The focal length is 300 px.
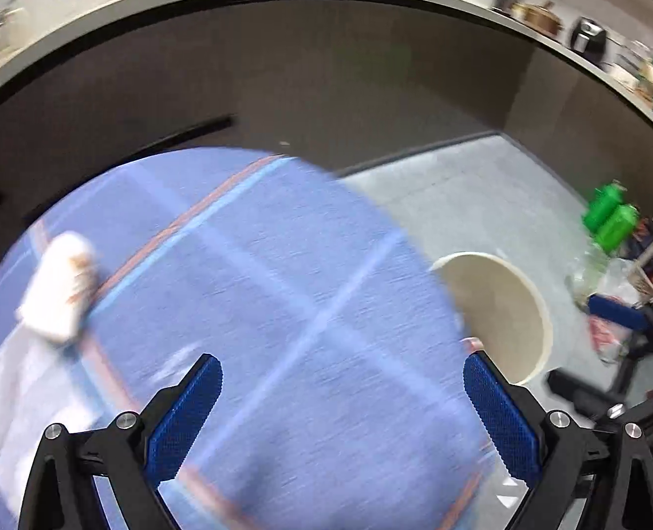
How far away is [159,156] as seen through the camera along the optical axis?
31.6cm

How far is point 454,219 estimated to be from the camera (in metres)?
1.112

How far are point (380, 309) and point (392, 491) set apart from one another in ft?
0.413

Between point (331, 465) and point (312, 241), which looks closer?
point (331, 465)

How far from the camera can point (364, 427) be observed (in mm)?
164

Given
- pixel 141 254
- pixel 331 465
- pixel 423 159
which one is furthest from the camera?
pixel 423 159

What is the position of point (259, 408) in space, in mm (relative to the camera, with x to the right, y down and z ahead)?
(-42, 88, 169)

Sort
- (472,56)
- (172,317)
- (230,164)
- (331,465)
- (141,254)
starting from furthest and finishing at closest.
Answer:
(472,56) → (230,164) → (141,254) → (172,317) → (331,465)

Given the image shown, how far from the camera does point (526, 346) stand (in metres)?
0.354

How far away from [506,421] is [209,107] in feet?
2.746

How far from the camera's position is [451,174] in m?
1.291

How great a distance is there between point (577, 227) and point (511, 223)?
50.9 cm

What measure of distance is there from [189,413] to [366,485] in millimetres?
120

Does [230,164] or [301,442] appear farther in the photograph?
[230,164]

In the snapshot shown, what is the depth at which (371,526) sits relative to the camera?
0.125m

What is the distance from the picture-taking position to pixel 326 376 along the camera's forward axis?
0.184 metres

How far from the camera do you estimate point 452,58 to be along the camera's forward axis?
0.953 metres

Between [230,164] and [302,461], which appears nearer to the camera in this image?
[302,461]

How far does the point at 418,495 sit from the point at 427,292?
147 mm

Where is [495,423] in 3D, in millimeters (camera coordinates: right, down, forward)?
(53, 50, 76)

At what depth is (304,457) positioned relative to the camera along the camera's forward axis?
15.2 cm

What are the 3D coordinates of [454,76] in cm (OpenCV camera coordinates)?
(53.7, -82.5, 104.4)

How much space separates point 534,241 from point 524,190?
374mm
